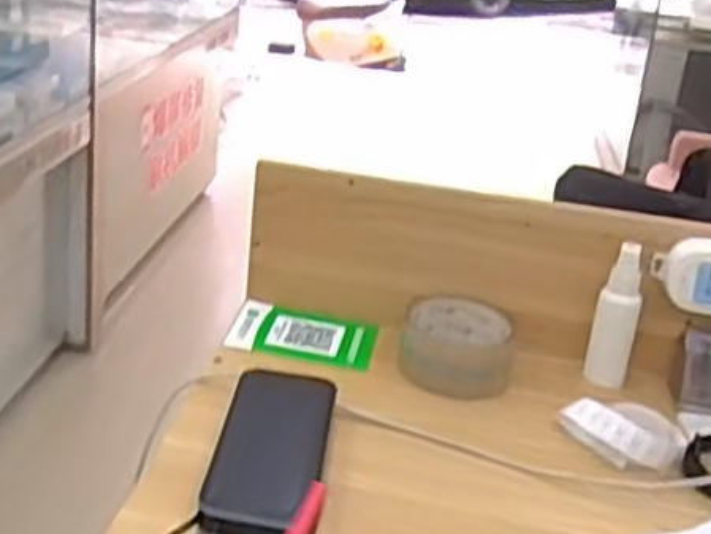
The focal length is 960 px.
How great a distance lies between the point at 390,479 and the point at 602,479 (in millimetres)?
147

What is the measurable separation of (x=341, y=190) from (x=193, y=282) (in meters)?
1.811

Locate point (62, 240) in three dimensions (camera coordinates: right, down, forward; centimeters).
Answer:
(-62.1, -5.6, 198.7)

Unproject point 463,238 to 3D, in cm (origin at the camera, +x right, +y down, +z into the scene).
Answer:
(8.8, -2.4, 80.1)

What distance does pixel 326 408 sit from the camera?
0.684m

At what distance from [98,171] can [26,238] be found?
0.733 ft

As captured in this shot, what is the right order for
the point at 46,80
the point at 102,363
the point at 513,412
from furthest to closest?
the point at 102,363 → the point at 46,80 → the point at 513,412

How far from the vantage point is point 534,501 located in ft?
2.179

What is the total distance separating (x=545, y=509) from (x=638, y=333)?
0.188 meters

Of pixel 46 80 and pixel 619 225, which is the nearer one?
pixel 619 225

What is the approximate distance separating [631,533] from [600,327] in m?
0.193

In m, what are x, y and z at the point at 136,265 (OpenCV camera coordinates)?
(-0.574, -0.003, 2.486)

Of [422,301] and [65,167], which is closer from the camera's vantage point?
[422,301]

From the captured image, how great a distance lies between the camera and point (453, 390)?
2.479 ft

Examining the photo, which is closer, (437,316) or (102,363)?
(437,316)

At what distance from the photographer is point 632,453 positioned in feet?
2.268

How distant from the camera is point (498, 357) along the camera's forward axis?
756 millimetres

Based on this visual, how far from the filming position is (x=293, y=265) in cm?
82.4

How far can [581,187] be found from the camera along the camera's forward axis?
221.5 centimetres

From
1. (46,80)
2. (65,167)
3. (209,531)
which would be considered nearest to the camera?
(209,531)

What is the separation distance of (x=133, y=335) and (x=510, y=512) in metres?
1.725

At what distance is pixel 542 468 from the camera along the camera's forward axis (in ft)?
2.288

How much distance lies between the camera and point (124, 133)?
2.206m
